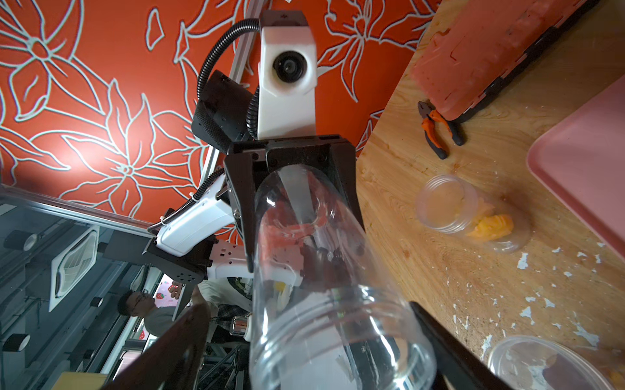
Lining my fingers up with the orange case located at (490,50) takes a sideways move of 10.8 inches to the right.
Moving straight along its axis, the tool tip reaches the level of the orange case located at (490,50) after 12.7 inches.
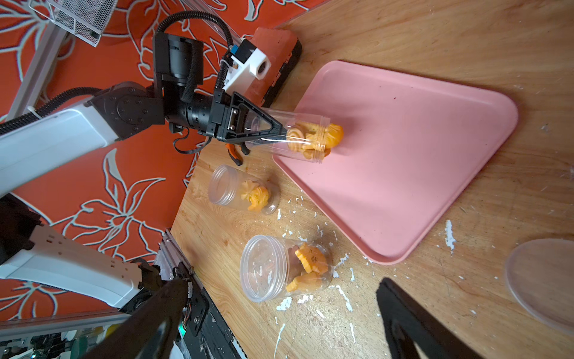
Lining my fingers up with the pink tray located at (404,155) takes a sideways move of 6.4 inches to the right.
Moving straight along its axis, the tool tip reaches the level of the pink tray located at (404,155) after 7.4 inches.
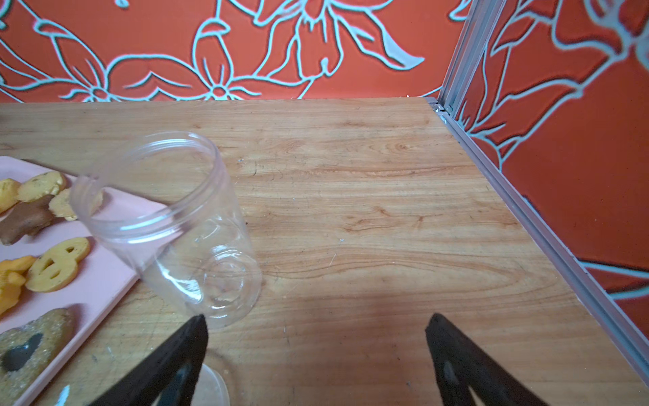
Lining my fingers up with the tray located at (105,267) takes a sideways move of 7.4 inches to the left.
Moving straight along its axis, the tool tip reaches the level of the tray located at (105,267) after 3.5 inches.
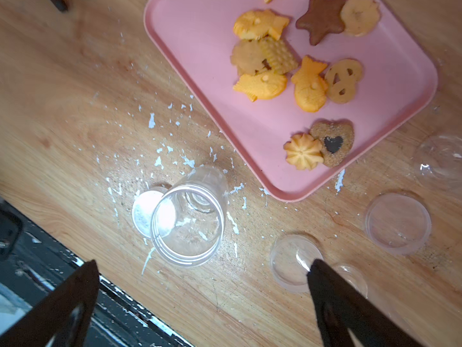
Lining my fingers up with the pink tray located at (195,27) takes a sideways move of 0.5 inches to the left.
Moving straight along its axis, the tool tip reaches the level of the pink tray located at (195,27) after 10.2 inches.
